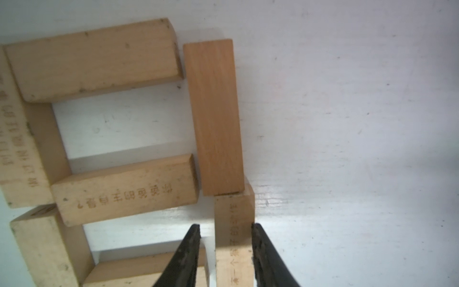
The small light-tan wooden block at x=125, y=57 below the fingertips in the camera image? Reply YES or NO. NO
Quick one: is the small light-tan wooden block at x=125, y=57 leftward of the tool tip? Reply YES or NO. YES
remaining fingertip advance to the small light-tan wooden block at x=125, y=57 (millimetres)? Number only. 23
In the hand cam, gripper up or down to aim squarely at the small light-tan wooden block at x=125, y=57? up
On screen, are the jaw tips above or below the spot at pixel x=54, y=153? below
